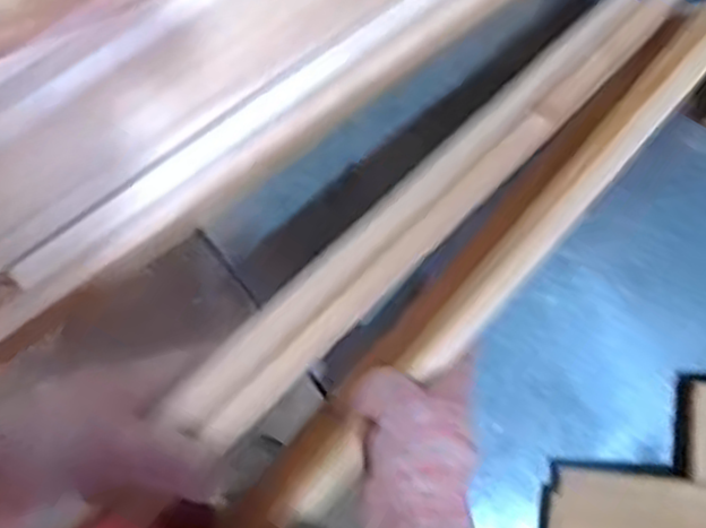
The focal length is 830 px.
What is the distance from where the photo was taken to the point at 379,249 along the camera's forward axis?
0.533 metres

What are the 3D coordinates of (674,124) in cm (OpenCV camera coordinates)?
(25.9, -11.2, 66.2)

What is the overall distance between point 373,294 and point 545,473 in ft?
0.641

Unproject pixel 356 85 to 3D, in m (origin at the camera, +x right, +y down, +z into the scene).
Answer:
(0.003, -0.130, 0.599)

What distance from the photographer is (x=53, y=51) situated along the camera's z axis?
587mm

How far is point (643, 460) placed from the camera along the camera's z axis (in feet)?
2.055

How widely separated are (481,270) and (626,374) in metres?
0.173

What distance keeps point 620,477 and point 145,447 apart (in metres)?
0.354

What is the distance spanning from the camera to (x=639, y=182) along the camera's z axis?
0.663 metres

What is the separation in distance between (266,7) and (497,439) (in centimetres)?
36.0

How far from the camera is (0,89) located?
58.4 cm

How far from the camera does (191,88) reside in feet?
1.935

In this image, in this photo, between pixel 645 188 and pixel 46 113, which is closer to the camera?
pixel 46 113

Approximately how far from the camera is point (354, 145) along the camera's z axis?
650 mm

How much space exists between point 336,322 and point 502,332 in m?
0.158

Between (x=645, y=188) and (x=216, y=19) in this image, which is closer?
(x=216, y=19)

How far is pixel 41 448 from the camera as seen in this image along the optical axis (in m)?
0.449

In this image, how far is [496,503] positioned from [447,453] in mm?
162

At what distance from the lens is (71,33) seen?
58.8cm

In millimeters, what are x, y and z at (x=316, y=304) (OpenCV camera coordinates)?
(-23, 25, 516)

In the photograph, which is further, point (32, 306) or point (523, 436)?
point (523, 436)
